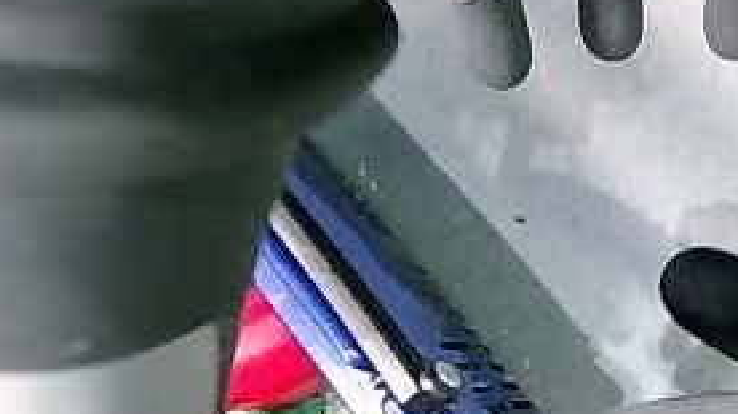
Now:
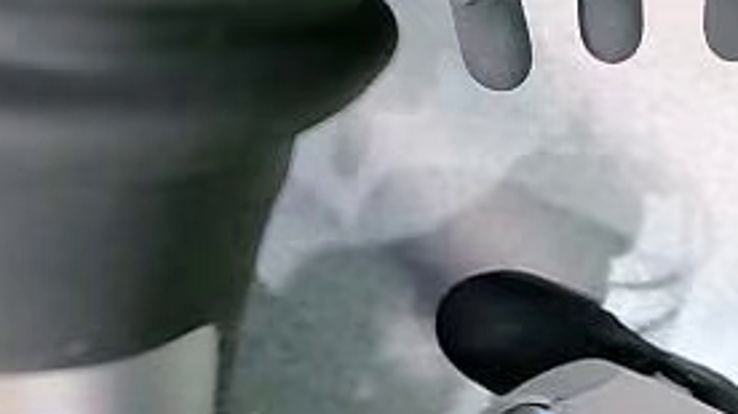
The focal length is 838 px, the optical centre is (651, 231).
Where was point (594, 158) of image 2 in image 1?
out of view
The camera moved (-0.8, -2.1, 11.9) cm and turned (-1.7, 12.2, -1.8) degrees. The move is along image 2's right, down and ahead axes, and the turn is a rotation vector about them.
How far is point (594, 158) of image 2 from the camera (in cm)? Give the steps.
Same point in image 1: out of view, so can't triangulate
Depth by eye ≈ 52.9 cm
